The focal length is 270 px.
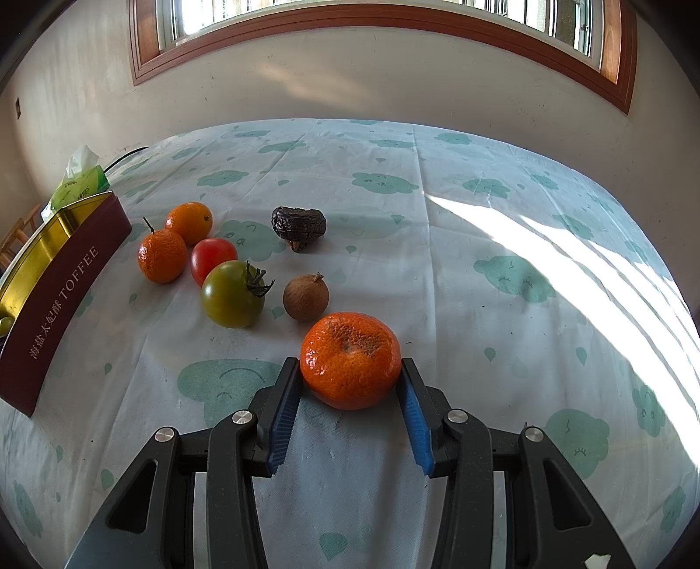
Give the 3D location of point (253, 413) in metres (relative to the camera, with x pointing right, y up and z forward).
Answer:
(-0.030, -0.037, 0.077)

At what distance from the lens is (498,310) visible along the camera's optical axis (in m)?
0.150

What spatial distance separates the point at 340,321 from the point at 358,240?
0.097 m

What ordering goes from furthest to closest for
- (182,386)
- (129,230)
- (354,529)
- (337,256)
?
(129,230), (337,256), (182,386), (354,529)

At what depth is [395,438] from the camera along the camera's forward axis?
4.20 inches

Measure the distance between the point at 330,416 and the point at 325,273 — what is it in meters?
0.088

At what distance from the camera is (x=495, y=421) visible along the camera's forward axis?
0.108 meters

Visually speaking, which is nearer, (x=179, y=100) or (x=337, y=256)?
(x=337, y=256)

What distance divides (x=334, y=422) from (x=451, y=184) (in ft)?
0.833

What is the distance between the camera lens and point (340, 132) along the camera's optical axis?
0.361 meters

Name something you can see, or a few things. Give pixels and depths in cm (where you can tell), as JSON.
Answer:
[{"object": "dark shrivelled fruit", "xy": [299, 229], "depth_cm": 16.6}, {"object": "red tomato", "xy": [213, 259]}, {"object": "small brown round fruit", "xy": [305, 297], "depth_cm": 13.4}, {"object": "large orange mandarin", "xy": [351, 360], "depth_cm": 9.8}, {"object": "stalk", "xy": [256, 282], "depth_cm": 13.1}]

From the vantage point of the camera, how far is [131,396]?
0.110m

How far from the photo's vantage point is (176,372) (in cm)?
12.3

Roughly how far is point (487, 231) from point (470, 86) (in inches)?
20.93

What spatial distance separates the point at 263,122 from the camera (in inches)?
16.63

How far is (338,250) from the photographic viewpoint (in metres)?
0.183

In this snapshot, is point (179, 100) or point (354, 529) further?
point (179, 100)

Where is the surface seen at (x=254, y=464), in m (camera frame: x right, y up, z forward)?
(-0.026, -0.047, 0.062)
